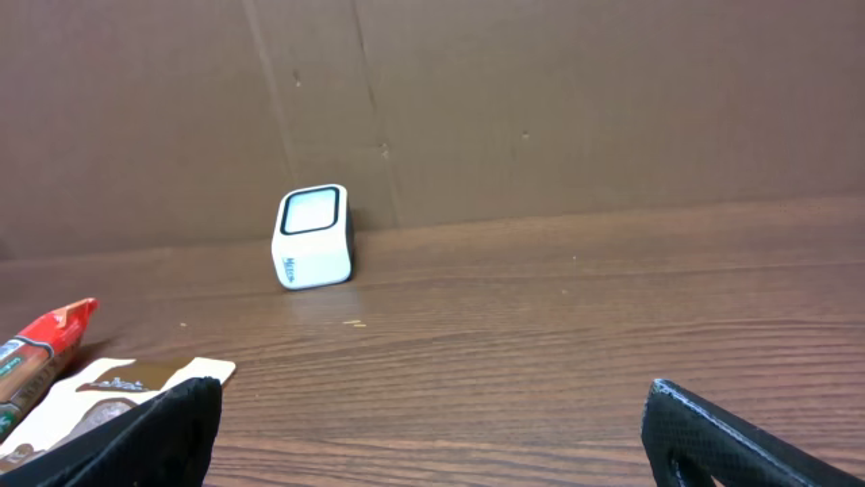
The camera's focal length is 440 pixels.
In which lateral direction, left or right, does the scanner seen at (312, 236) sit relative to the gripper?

left

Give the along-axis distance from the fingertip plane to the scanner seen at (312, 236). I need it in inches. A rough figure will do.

16

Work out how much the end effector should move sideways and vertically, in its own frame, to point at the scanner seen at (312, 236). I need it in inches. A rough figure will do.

5 to the left, 5 down

